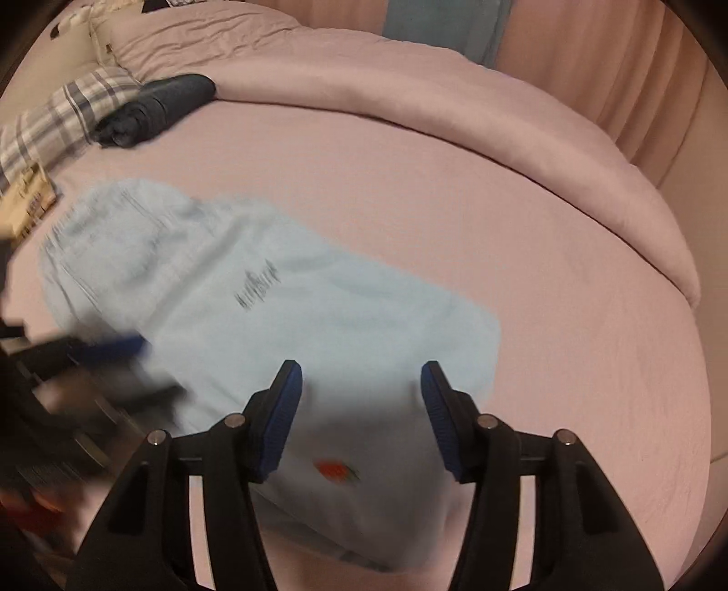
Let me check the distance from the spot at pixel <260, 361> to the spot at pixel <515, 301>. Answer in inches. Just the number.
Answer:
8.5
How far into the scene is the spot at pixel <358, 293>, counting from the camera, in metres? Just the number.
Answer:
0.205
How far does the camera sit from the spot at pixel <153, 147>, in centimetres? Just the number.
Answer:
32.7
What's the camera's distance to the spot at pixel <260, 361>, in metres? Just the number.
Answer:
0.167
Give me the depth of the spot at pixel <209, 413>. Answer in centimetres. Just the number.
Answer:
14.4
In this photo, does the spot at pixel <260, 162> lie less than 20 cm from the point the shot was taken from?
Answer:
No.
